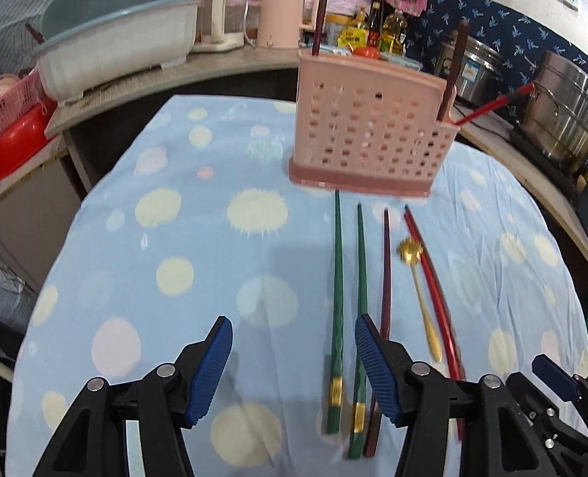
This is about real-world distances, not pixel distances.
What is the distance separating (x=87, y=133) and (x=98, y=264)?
1.370 ft

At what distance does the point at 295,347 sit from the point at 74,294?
20.6 centimetres

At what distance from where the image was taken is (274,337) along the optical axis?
0.178 m

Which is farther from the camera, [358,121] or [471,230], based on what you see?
[471,230]

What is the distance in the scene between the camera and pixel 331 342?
7.03 inches

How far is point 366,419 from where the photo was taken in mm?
140

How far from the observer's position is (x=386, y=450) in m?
0.124

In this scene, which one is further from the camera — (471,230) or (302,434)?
(471,230)

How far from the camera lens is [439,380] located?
6.4cm

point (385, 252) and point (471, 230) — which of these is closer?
point (385, 252)

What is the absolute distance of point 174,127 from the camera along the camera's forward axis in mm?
354

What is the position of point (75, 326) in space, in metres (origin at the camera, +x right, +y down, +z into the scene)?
(-0.186, 0.072, 0.151)

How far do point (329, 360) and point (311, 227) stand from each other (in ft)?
0.421

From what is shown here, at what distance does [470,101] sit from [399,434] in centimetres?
97.7

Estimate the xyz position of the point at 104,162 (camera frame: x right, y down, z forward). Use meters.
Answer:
(-0.483, -0.203, 0.510)

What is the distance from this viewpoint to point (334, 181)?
0.291 meters

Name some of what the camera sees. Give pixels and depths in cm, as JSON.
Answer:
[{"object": "pink utensil caddy", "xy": [370, 123], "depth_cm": 23.4}, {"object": "table", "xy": [174, 247], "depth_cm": 21.8}, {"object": "red chopstick", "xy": [435, 289], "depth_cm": 21.2}]

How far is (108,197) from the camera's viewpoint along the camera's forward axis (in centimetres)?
24.8
